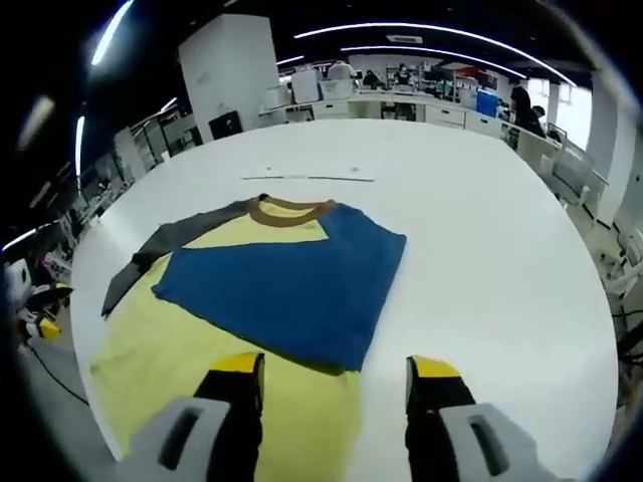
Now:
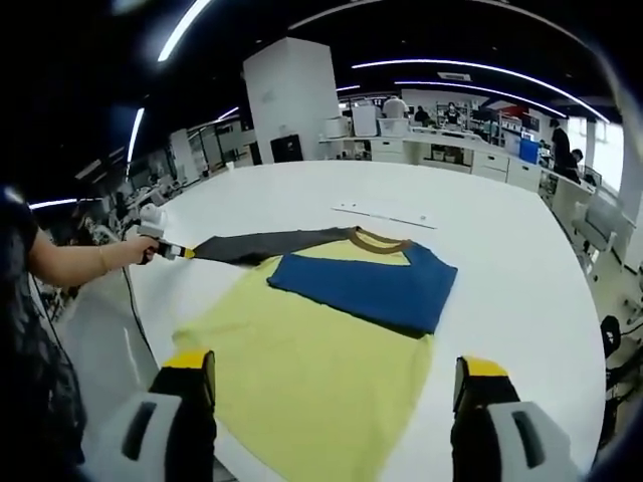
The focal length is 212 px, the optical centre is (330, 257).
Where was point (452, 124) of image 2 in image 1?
[403, 84]
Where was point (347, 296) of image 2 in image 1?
[230, 303]
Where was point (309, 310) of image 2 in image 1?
[191, 327]
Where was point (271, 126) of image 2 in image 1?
[209, 106]
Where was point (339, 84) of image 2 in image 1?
[280, 57]
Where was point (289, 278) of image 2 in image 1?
[175, 284]
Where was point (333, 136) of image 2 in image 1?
[273, 106]
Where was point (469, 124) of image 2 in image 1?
[421, 85]
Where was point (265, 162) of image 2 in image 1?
[203, 144]
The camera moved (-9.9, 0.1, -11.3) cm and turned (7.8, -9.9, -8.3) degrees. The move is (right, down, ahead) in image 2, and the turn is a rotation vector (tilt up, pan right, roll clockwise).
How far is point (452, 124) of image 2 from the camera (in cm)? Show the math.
Same point in image 1: (403, 84)
Lens distortion: too large to triangulate
Depth: about 397.9 cm
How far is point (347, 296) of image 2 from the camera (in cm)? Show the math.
Same point in image 1: (230, 303)
Lens distortion: too large to triangulate
Depth: about 31.4 cm
